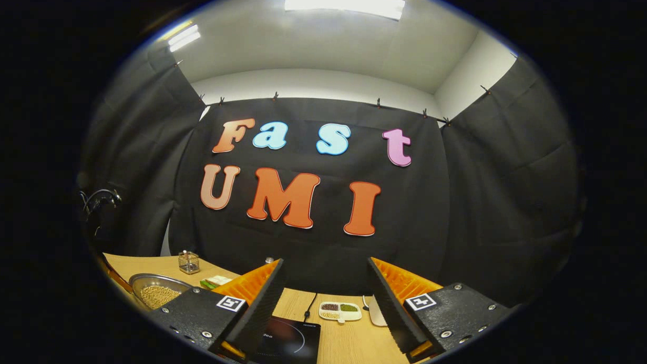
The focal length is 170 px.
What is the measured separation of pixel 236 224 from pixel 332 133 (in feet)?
2.521

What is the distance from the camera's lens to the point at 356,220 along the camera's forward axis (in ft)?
2.536

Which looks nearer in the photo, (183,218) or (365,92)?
(183,218)

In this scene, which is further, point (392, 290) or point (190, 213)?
point (190, 213)

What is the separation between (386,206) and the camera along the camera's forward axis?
2.593 ft

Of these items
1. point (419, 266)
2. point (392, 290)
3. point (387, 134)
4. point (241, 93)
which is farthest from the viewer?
point (241, 93)

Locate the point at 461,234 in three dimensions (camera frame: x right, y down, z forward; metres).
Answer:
(0.741, 0.314, 0.625)

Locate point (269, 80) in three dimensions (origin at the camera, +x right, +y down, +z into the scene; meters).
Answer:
(-0.843, -1.816, 2.077)

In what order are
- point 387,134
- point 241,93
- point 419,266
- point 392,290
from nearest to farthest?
1. point 392,290
2. point 419,266
3. point 387,134
4. point 241,93

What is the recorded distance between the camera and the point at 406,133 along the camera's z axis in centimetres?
92.1

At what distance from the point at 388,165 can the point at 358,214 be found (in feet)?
1.102

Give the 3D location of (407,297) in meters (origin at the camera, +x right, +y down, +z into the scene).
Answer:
(0.054, 0.084, 0.073)

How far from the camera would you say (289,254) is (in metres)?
0.740

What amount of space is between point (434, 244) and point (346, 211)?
0.551 m

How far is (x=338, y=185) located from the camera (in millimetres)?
819

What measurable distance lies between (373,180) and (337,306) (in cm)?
69.2

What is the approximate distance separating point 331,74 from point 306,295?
9.740 ft

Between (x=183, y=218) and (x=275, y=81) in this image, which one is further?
(x=275, y=81)

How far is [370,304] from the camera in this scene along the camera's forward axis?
47.5 centimetres

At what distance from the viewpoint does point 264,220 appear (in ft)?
2.557

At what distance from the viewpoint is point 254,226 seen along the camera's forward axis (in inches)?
30.26

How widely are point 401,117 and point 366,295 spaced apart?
4.088 ft

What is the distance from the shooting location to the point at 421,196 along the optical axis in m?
0.793
